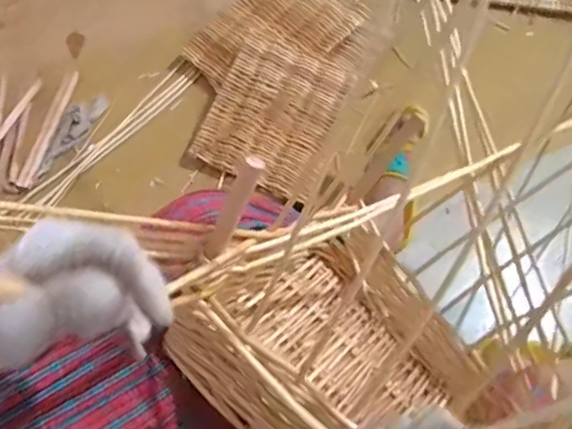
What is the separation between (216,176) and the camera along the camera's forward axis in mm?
998

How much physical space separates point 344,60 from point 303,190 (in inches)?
11.52

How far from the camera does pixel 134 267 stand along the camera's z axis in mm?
274

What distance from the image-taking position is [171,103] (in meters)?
1.07

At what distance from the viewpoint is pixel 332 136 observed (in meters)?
1.03

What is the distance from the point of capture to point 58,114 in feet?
3.44

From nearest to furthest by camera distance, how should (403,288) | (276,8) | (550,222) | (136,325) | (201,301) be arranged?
1. (136,325)
2. (201,301)
3. (403,288)
4. (550,222)
5. (276,8)

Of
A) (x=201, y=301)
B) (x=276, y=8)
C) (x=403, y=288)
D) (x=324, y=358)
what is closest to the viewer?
(x=201, y=301)

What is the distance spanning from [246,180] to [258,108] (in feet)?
2.23

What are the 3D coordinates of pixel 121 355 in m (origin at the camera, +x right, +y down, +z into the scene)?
(-0.144, 0.123, 0.458)

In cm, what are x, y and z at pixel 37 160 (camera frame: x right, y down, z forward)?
(-47.9, -10.4, 99.5)

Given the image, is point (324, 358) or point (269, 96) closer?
point (324, 358)

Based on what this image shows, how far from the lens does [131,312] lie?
321 millimetres

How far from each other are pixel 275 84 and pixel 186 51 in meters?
0.22

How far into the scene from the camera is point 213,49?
3.612 feet

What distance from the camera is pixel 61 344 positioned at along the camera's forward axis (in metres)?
0.45

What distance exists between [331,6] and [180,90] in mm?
392

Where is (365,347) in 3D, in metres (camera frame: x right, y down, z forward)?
(0.088, 0.150, 0.615)

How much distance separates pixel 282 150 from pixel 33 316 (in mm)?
777

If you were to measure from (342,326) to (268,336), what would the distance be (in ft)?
0.33

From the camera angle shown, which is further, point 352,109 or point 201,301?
point 352,109

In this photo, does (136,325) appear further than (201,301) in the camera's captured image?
No

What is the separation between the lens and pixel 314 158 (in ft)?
3.35
